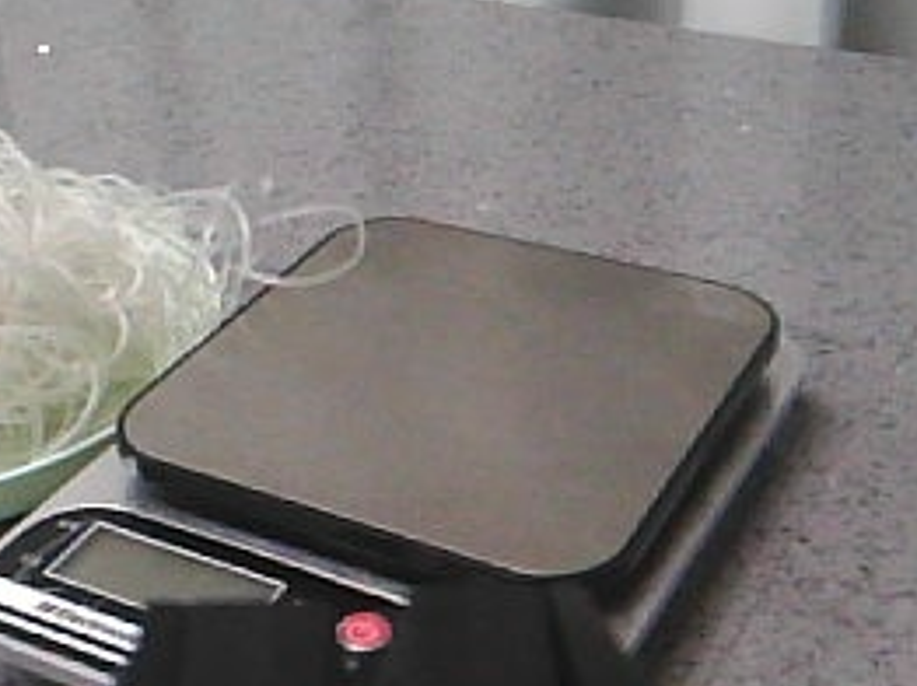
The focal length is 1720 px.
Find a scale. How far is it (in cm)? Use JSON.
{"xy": [456, 404], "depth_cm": 43.3}
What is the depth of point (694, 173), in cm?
63.0
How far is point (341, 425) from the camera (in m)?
0.426
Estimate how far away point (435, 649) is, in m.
0.103
